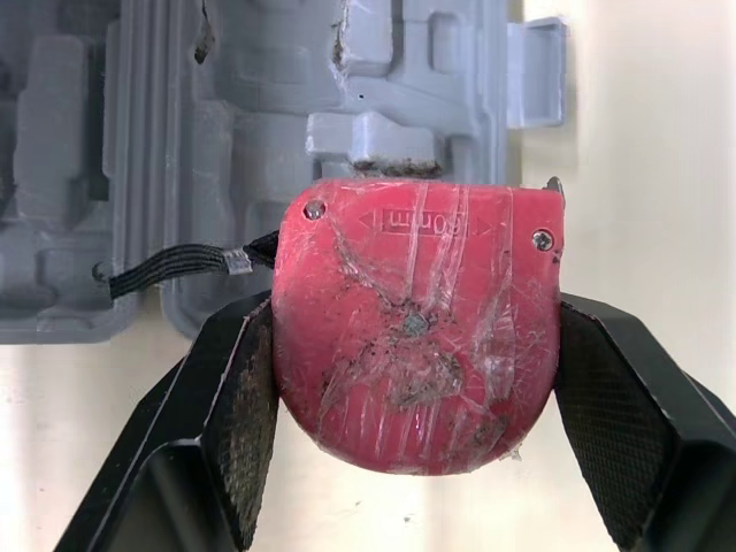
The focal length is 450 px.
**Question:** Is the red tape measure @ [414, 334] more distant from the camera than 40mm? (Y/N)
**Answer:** Y

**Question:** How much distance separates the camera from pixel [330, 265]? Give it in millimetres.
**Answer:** 86mm

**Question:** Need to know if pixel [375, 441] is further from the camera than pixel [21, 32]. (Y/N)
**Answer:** N

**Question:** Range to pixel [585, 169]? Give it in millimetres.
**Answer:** 182mm

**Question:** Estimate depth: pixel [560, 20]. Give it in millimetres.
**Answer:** 166mm

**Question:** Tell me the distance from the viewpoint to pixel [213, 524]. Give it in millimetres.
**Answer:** 62mm

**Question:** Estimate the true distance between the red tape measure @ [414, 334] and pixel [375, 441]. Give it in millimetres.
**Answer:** 20mm

